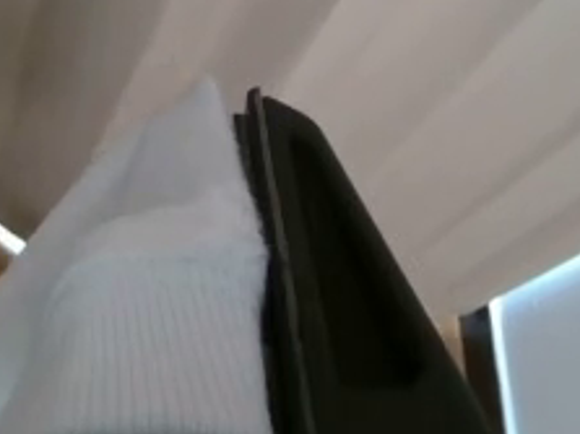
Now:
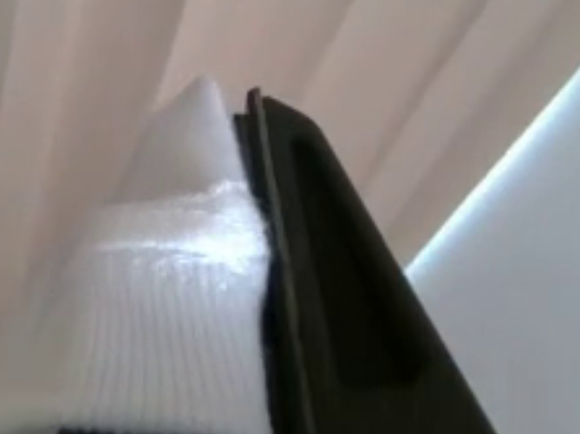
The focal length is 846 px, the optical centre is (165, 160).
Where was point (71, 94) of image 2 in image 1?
out of view
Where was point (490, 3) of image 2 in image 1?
out of view
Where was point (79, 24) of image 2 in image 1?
out of view
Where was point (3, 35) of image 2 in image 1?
out of view
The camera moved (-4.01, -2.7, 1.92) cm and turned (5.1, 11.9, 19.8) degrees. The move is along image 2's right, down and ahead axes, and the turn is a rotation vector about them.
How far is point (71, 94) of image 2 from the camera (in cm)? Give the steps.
In image 1: out of view, so can't triangulate
Depth by eye ≈ 77.4 cm
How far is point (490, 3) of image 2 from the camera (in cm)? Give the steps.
In image 1: out of view, so can't triangulate
Depth by eye ≈ 84.8 cm
